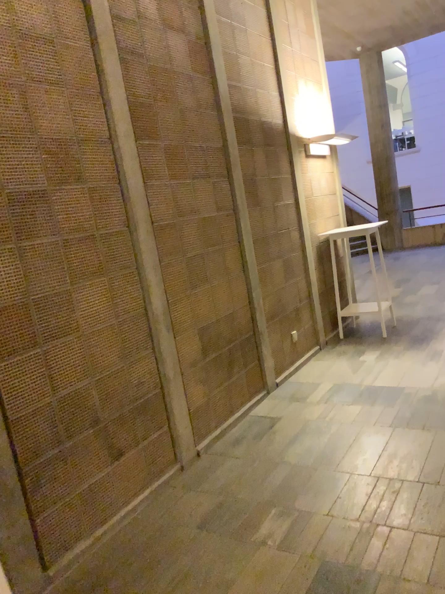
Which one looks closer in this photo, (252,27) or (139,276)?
(139,276)

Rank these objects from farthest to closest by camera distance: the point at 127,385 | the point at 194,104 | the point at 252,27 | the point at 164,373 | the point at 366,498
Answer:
the point at 252,27, the point at 194,104, the point at 164,373, the point at 127,385, the point at 366,498

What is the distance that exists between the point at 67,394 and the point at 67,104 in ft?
4.92

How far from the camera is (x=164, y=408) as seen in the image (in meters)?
3.09

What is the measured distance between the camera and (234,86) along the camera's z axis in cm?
408

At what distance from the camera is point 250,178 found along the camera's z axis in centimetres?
421

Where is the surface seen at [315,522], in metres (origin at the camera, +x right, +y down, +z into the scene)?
(0.45, 1.12, 2.38)

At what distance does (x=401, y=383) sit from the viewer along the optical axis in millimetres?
3865

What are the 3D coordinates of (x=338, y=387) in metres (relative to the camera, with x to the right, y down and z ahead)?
(0.95, 0.79, 4.02)

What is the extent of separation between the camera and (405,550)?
210 cm

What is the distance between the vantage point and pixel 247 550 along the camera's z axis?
2.28 m

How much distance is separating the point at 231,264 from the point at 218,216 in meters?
0.40

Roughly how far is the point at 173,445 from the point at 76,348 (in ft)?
3.32

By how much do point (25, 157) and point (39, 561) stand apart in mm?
1874

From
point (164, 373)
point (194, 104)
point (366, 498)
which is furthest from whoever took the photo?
point (194, 104)

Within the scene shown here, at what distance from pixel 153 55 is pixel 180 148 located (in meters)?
0.60

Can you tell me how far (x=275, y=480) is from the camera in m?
2.82

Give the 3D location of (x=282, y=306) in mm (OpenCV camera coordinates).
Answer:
(566, 146, 4559)

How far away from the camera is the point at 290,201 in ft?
16.0

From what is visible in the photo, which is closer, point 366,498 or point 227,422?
point 366,498

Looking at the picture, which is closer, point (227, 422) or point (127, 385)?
point (127, 385)

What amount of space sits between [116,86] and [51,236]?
3.39ft

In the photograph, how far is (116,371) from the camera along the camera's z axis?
9.07 feet
